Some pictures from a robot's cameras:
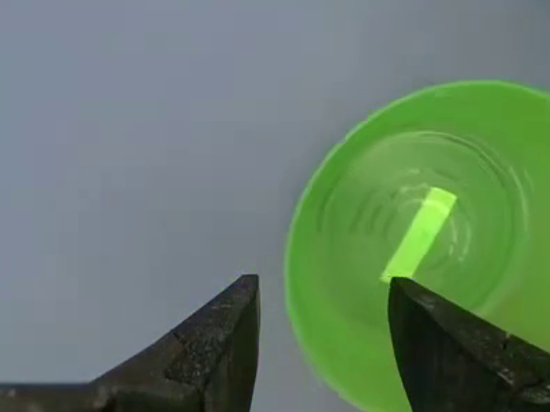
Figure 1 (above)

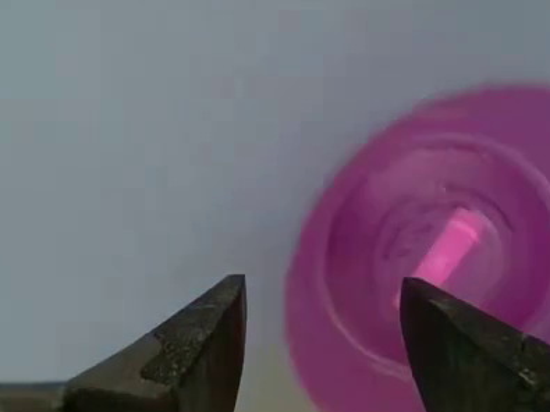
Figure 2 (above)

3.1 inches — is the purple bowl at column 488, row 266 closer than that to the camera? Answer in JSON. {"value": false}
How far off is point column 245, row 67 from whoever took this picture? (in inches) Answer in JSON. {"value_in": 5.7}
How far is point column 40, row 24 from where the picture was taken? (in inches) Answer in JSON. {"value_in": 5.6}
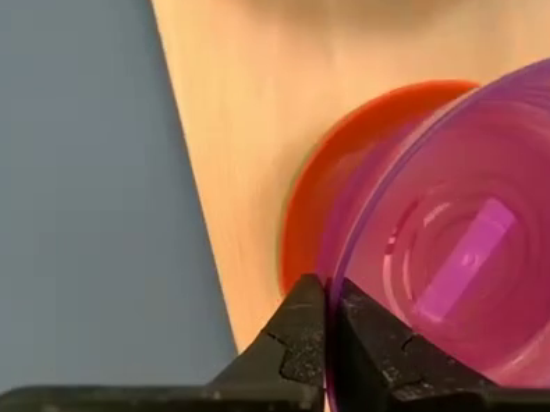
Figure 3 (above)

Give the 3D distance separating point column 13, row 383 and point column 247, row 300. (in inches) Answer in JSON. {"value_in": 5.3}
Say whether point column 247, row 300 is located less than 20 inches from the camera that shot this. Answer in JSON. {"value": true}
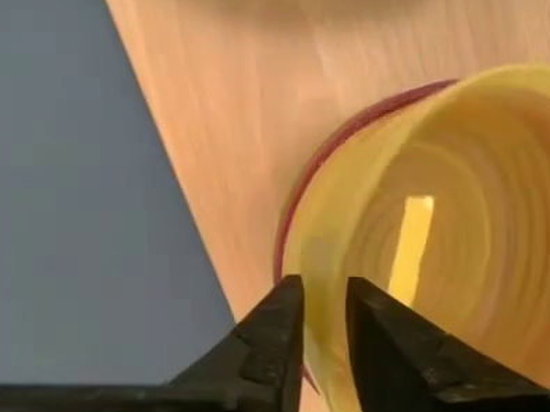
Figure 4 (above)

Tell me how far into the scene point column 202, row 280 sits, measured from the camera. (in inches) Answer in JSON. {"value_in": 9.3}
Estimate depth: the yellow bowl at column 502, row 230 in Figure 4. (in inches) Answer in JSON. {"value_in": 6.2}
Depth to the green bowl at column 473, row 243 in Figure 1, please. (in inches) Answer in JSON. {"value_in": 7.0}
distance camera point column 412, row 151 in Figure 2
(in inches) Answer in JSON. {"value_in": 5.8}
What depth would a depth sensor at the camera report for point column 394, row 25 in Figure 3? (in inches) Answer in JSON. {"value_in": 8.1}
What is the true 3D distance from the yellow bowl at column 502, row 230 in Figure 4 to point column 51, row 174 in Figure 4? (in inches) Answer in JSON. {"value_in": 8.0}
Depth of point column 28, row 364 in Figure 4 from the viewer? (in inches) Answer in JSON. {"value_in": 9.1}
